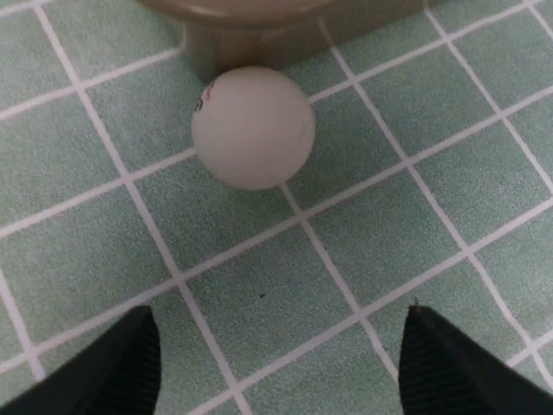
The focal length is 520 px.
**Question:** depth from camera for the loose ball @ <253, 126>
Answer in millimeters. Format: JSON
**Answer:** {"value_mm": 157}

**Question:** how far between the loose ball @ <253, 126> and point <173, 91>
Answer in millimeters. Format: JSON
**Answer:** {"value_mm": 54}

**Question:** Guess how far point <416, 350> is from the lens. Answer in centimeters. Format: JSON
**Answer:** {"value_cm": 10.8}

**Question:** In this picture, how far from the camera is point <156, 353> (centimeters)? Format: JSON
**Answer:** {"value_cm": 11.3}

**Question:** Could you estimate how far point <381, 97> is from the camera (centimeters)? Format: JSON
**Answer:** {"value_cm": 21.1}

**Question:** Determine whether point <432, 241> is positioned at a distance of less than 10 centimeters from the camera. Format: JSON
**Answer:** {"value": false}

